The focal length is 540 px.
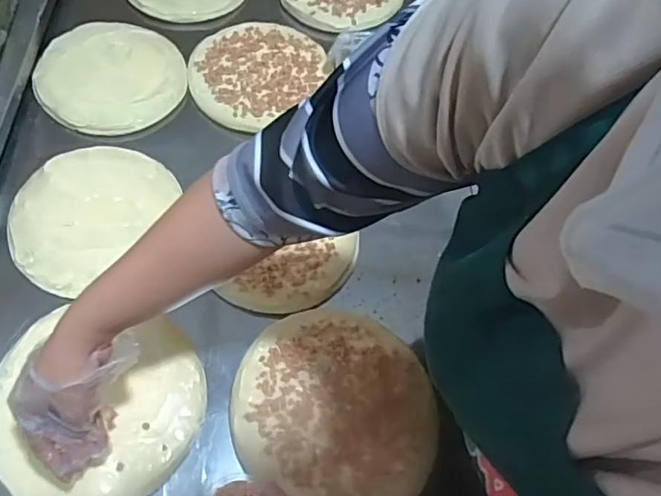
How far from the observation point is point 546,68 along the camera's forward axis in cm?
22.2

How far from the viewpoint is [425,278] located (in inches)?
25.32

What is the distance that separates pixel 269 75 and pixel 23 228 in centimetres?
38.7

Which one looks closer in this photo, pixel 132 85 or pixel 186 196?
pixel 186 196

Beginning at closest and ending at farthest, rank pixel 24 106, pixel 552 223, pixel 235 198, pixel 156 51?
pixel 552 223
pixel 235 198
pixel 24 106
pixel 156 51

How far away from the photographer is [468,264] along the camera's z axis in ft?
0.98

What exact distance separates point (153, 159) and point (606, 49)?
548 millimetres

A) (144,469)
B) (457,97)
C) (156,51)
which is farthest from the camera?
(156,51)

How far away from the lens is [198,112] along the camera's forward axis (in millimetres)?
703

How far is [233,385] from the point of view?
0.53 meters

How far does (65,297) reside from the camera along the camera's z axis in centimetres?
54.6

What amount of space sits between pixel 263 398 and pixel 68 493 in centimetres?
19.4

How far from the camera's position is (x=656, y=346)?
0.746 ft

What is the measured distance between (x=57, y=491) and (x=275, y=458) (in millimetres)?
196

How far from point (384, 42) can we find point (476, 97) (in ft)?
0.28

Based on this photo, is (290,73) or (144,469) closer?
(144,469)

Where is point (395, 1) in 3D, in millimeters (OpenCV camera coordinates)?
(95, -383, 851)

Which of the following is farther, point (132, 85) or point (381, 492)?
point (132, 85)

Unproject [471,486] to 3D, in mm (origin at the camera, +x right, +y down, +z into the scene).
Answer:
(169, 296, 712)

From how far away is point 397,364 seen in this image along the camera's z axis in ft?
1.85

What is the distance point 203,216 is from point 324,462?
270 millimetres

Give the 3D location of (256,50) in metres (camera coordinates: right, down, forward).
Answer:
(-0.109, -0.287, 0.764)

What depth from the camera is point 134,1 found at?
0.78 m
